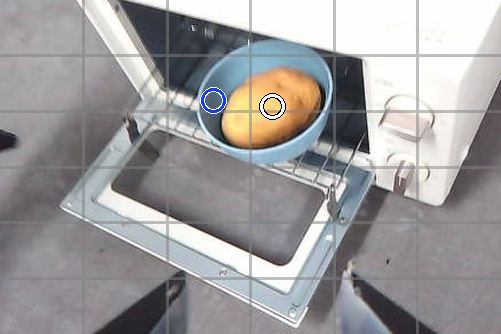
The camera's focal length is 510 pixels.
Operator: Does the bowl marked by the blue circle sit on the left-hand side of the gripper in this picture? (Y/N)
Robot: Y
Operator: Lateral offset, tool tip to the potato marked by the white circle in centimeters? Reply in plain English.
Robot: For the fingers to line up with the potato marked by the white circle, the hand should shift 0.7 centimeters to the right.
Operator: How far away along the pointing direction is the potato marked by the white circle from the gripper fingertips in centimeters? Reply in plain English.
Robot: The fingertips would draw level with the potato marked by the white circle after a forward move of 31.1 centimeters.
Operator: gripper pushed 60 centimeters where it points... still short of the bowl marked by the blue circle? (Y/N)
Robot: N
